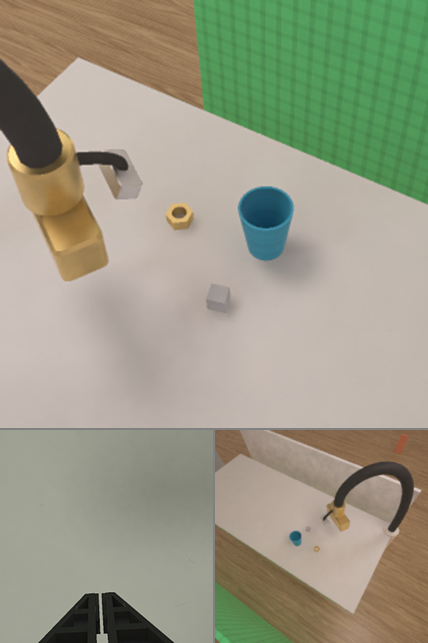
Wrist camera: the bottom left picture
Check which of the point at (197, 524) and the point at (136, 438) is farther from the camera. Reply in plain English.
Between the point at (197, 524) and the point at (136, 438), the more distant from the lens is the point at (197, 524).
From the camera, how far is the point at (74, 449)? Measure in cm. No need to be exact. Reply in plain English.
From the viewpoint of this photo, the point at (74, 449) is 17 cm away.
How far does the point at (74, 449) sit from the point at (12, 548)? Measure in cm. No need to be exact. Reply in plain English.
Between the point at (12, 548) and the point at (74, 449), the distance is 9 cm.
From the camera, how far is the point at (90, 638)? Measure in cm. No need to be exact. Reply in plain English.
The z-distance from the camera to the point at (90, 638) is 8 cm.
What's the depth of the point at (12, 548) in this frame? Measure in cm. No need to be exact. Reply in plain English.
The scene depth at the point at (12, 548) is 20 cm.
